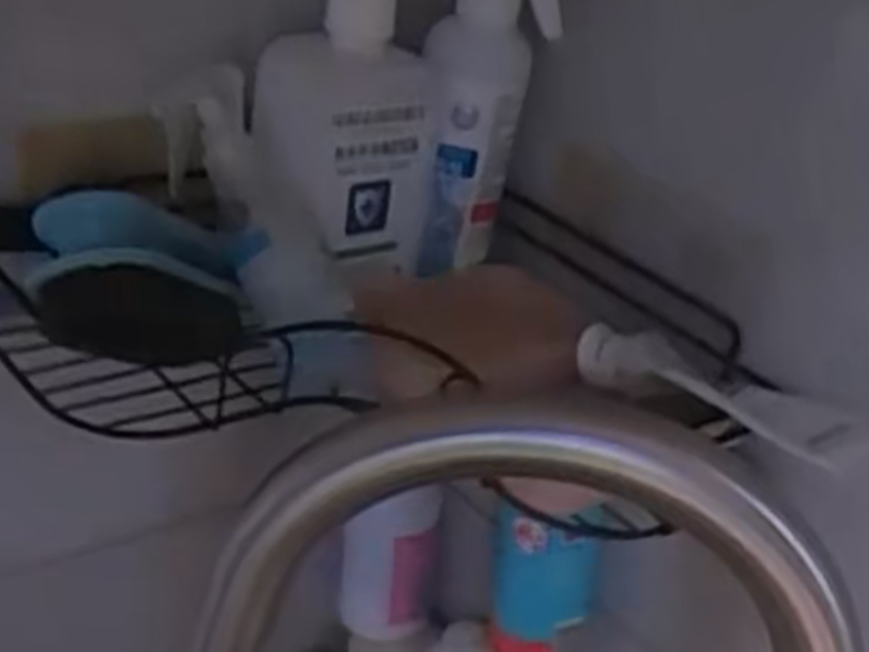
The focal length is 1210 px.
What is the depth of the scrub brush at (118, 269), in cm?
51.5
